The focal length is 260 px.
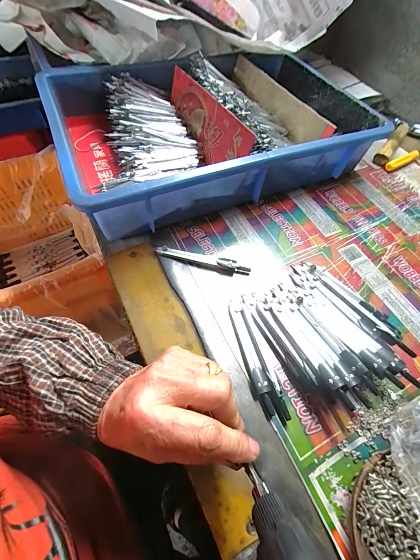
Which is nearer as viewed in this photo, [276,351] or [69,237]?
[276,351]

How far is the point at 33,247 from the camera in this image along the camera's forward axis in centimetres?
71.9

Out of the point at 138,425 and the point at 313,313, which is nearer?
the point at 138,425

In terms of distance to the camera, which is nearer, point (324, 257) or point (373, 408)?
point (373, 408)

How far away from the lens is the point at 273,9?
401mm

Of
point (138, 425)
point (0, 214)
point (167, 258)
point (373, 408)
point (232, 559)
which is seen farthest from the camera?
point (0, 214)

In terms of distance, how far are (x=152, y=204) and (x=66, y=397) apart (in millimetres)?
197

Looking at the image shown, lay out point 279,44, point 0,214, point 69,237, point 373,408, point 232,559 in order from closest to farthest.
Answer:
point 232,559 < point 373,408 < point 279,44 < point 0,214 < point 69,237

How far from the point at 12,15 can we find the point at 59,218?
41.7 cm

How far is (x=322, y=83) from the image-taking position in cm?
41.9

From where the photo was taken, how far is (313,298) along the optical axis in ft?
0.913

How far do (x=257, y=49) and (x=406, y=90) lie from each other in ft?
1.021

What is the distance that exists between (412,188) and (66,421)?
1.794 feet

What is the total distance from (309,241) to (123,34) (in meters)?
0.404

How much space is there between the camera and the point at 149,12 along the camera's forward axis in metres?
0.334

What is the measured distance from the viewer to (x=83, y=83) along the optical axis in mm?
394

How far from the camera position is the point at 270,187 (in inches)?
14.31

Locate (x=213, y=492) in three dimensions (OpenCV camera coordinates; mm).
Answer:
(3, 164, 199)

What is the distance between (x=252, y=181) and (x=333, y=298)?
173mm

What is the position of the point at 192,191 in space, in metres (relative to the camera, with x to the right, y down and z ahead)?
(-0.020, -0.101, 0.293)

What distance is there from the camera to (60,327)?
0.242m

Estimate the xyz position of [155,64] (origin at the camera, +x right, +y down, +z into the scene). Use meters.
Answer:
(-0.086, -0.339, 0.406)

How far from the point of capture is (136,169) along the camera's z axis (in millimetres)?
354
